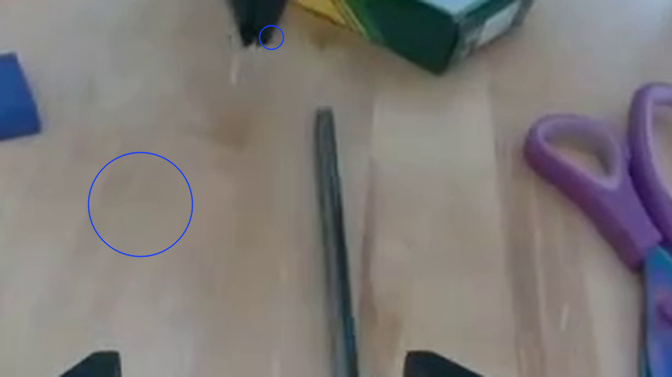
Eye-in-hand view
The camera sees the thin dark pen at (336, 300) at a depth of 8.7 inches.
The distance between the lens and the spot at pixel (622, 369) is 8.7 inches.
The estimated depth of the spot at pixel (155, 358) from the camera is 7.7 inches.
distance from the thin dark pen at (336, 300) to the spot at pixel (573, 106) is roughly 6.1 inches
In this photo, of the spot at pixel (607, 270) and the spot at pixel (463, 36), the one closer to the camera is the spot at pixel (607, 270).
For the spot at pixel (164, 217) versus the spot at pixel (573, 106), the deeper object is the spot at pixel (573, 106).
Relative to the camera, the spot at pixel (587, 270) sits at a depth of 9.8 inches.
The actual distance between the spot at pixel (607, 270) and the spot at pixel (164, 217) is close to 5.8 inches.
